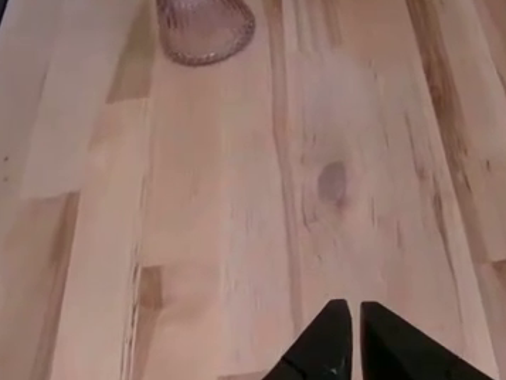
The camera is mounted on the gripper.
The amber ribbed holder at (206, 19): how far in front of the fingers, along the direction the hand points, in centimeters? 24.1
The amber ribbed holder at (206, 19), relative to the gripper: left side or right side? left
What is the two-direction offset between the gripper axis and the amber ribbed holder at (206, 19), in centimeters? 8.6 left, 8.7 up
